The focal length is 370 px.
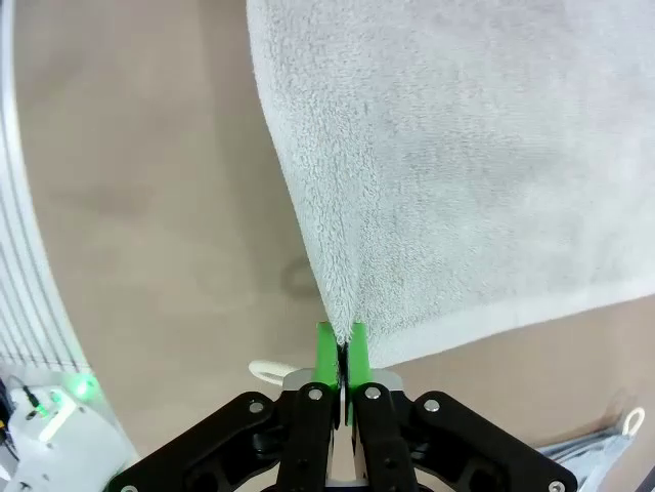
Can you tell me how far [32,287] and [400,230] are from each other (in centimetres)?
43.2

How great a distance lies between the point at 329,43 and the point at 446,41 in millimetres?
52

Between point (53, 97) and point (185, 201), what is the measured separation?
10.0cm

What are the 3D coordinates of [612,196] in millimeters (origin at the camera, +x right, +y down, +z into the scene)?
(158, -31, 162)

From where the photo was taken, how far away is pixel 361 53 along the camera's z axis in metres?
0.140

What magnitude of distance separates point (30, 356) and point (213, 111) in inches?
18.95

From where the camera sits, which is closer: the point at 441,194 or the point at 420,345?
the point at 441,194

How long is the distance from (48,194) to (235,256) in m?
0.120

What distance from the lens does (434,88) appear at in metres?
0.147

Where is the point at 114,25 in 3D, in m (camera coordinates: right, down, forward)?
(-0.105, -0.111, 0.136)

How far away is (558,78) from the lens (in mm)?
143

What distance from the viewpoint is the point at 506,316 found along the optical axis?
194mm

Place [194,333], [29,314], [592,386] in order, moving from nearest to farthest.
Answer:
[194,333]
[592,386]
[29,314]

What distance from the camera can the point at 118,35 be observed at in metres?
0.138

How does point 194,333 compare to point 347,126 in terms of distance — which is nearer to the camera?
point 347,126

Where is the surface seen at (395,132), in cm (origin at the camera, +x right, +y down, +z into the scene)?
(2.9, -5.2, 15.4)

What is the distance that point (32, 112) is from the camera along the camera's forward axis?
150 mm

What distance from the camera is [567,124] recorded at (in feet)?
0.493

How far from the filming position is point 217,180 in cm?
16.7

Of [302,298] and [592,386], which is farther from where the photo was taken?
[592,386]

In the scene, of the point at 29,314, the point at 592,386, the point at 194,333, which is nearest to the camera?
the point at 194,333

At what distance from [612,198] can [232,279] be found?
213 millimetres

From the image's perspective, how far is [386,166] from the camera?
15.8 cm
